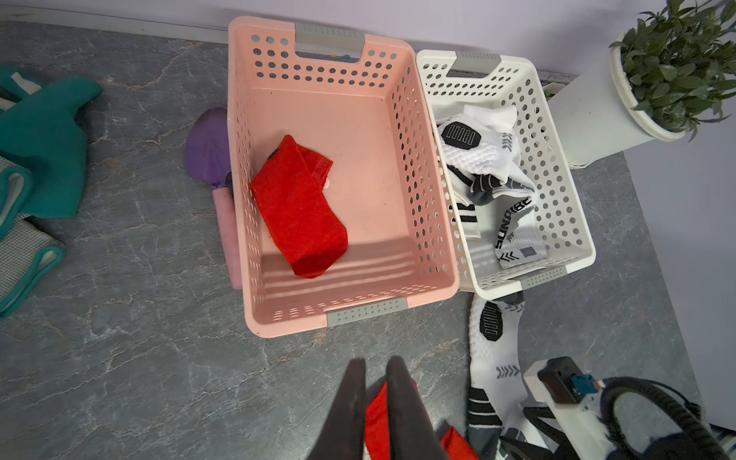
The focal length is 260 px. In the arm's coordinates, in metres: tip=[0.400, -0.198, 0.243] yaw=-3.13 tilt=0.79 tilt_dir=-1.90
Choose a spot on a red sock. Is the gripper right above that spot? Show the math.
Red sock: at (308, 230)
Spot straight below the gripper: (309, 325)
Gap right in the picture ≈ -0.010 m
Gap up in the picture ≈ 0.098 m
Picture right, in the arm's axes = (cos(yaw), sin(yaw)) = (cos(-3.13), sin(-3.13)) = (-1.000, -0.012)
Picture up, in the arm's axes = (-sin(yaw), cos(yaw)) = (0.012, -1.000)
Move = gap right × picture right + gap up × picture up = -0.010 × (-1.000, -0.012) + 0.098 × (0.012, -1.000) = (0.011, -0.098) m
Target = tip + move = (0.400, -0.198) + (0.011, -0.098) = (0.411, -0.296) m
Distance to move = √(0.011² + (-0.098)²) = 0.099 m
Lined up (within 0.02 m)? 0.099 ≥ 0.02, so no
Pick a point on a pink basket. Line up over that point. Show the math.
Pink basket: at (351, 109)
Spot straight below the gripper: (309, 325)
Gap right in the picture ≈ 0.042 m
Gap up in the picture ≈ 0.275 m
Picture right, in the arm's axes = (cos(yaw), sin(yaw)) = (cos(-3.13), sin(-3.13)) = (-1.000, -0.012)
Picture up, in the arm's axes = (-sin(yaw), cos(yaw)) = (0.012, -1.000)
Move = gap right × picture right + gap up × picture up = 0.042 × (-1.000, -0.012) + 0.275 × (0.012, -1.000) = (-0.039, -0.276) m
Target = tip + move = (0.400, -0.198) + (-0.039, -0.276) = (0.361, -0.474) m
Distance to move = √((-0.039)² + (-0.276)²) = 0.279 m
Lined up to begin with (within 0.02 m)? 0.279 ≥ 0.02, so no
